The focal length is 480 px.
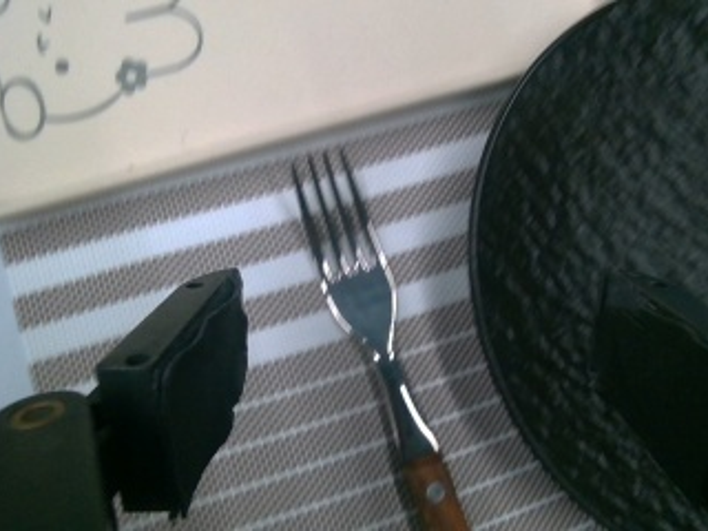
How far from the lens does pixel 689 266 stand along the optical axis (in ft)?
0.555

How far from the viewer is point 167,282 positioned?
16.3cm

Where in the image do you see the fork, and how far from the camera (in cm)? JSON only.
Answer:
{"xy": [372, 299], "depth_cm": 16.7}

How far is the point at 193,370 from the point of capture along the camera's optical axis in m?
0.075

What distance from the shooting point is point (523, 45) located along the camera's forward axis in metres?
0.180

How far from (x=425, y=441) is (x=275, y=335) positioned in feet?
0.203

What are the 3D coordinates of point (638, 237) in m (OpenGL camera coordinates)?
(0.103, 0.010, -0.168)

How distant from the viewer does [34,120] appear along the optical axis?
0.550ft

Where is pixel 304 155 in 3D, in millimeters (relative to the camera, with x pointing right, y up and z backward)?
(-17, 39, -171)

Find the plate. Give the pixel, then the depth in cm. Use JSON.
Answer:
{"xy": [682, 222], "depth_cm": 17.0}

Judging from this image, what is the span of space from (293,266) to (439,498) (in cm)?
9.1

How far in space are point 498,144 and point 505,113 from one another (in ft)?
0.034

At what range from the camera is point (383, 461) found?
162mm

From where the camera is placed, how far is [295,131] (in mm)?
167

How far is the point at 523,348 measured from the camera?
152 millimetres

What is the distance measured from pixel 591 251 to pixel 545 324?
33 millimetres
